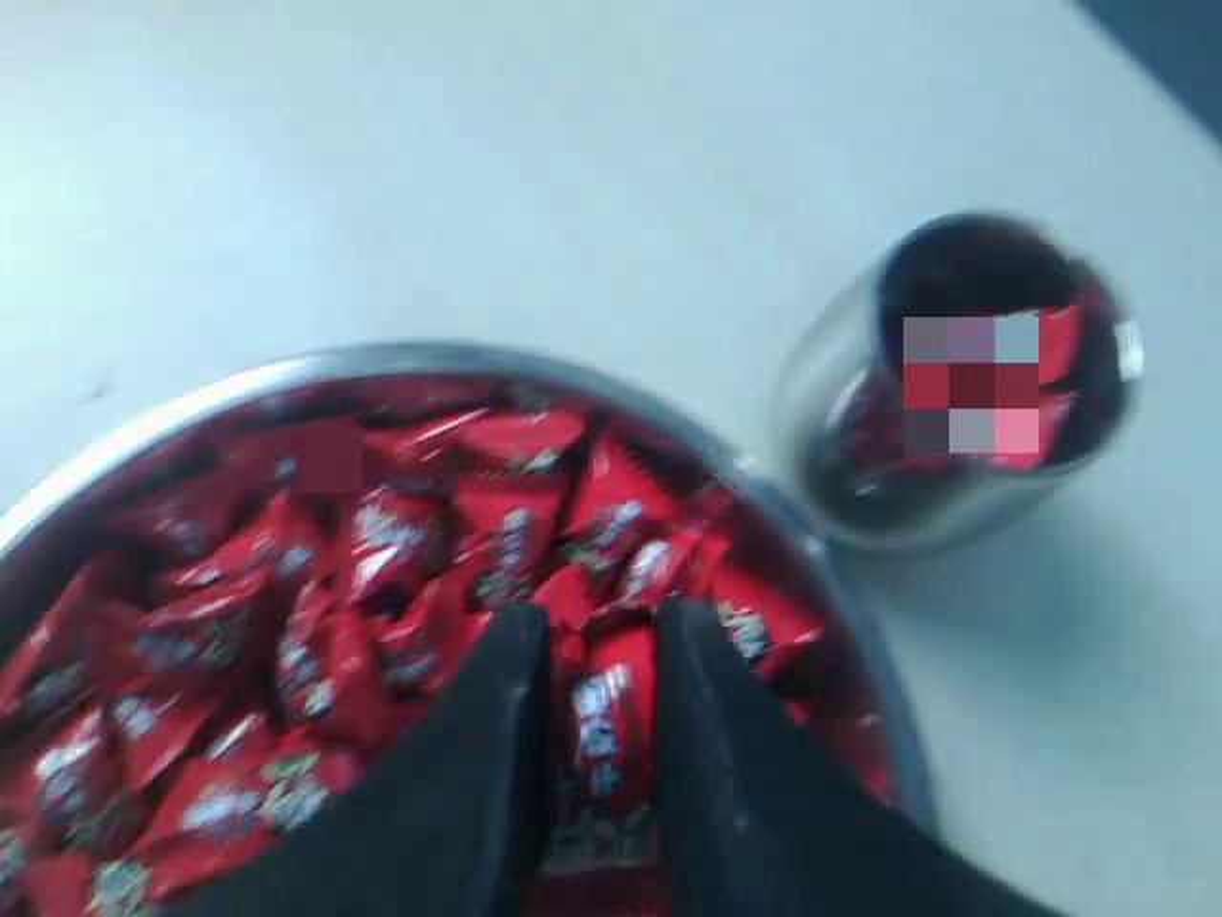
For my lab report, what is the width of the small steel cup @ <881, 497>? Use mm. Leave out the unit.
88
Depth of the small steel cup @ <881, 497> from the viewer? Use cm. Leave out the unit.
23.4
